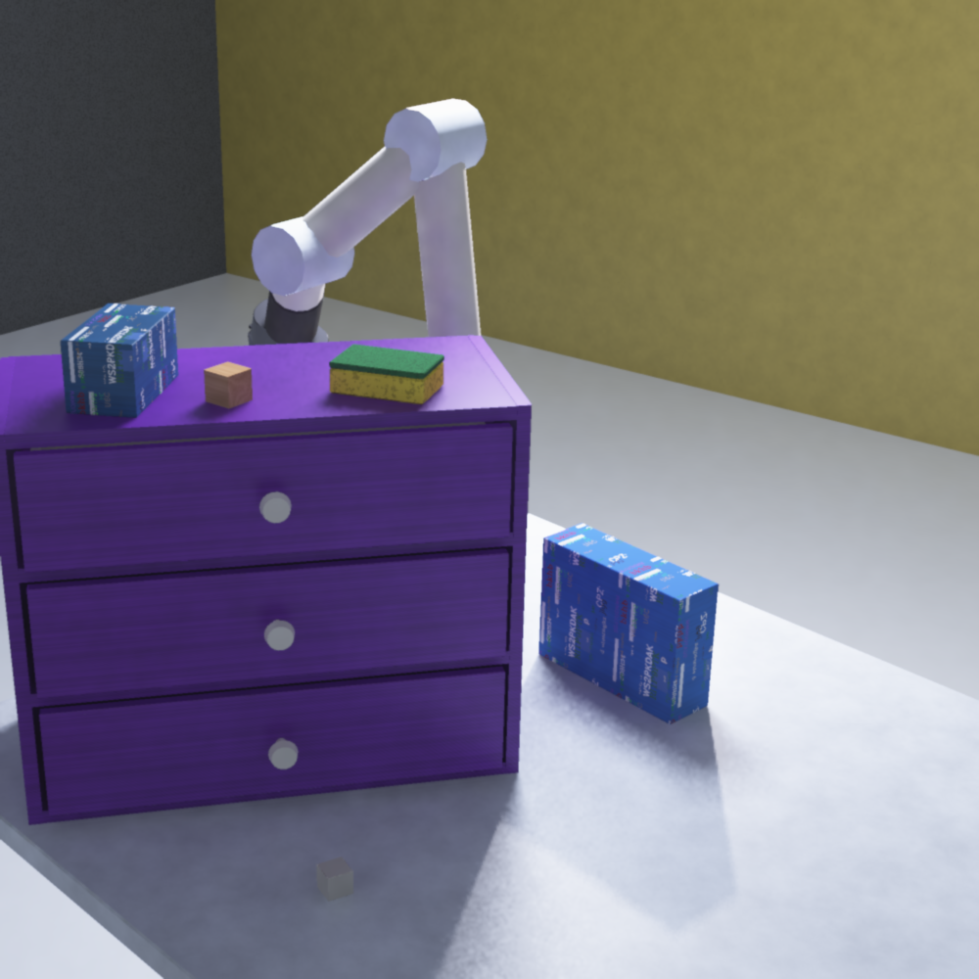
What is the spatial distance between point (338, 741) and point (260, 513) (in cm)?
25.4

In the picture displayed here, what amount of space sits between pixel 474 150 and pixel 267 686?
2.095ft

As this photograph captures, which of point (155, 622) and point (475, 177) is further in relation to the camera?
point (475, 177)

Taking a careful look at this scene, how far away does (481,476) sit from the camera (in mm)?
1458

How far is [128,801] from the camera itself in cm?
150.6

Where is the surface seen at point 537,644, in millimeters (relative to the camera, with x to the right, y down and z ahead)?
(57, 182, 1859)

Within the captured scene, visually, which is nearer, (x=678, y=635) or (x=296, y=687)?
(x=296, y=687)

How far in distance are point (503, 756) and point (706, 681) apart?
0.255 metres

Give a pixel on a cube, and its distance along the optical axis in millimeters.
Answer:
(228,385), 1419 millimeters

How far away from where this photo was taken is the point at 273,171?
615.3 centimetres

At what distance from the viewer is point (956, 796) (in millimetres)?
1587

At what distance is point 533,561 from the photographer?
2.069m

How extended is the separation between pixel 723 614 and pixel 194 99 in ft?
15.416

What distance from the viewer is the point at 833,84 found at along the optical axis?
4693 millimetres

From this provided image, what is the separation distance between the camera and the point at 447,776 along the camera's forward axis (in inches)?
62.63

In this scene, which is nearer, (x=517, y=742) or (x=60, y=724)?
(x=60, y=724)

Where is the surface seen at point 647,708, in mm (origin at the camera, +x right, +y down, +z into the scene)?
(171, 237, 1720)

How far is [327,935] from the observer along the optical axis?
136.7 cm

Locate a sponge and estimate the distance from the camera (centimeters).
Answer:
[387,374], 144.6 centimeters
